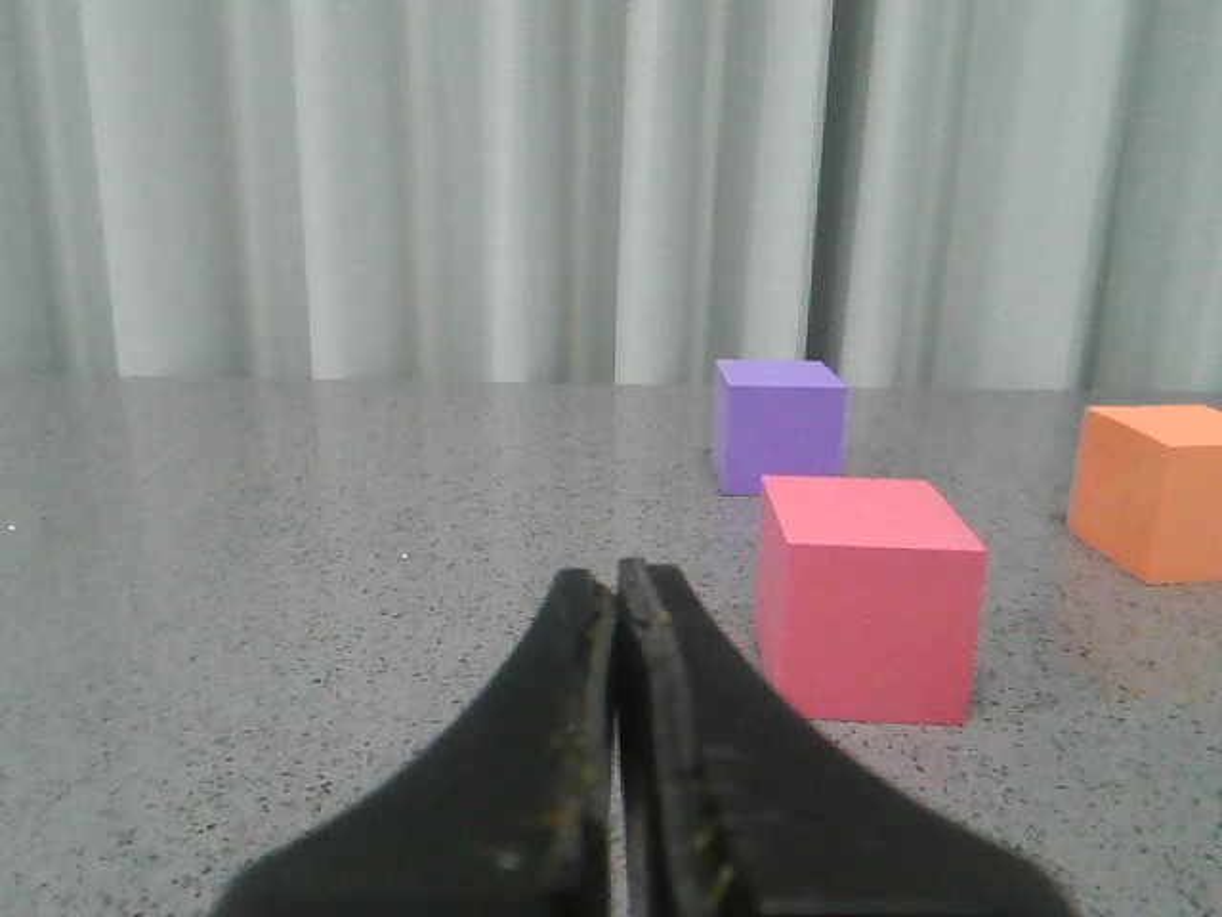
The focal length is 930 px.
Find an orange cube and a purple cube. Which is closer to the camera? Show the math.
Orange cube: pixel (1150, 490), depth ~ 39.5 cm
Purple cube: pixel (778, 426), depth ~ 48.0 cm
Compare the depths: 39.5 < 48.0
Answer: orange cube
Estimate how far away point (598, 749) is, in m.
0.083
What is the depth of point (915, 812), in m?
0.067
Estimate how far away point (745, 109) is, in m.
0.679
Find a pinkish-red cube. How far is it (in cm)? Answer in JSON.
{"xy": [869, 598], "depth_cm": 28.6}
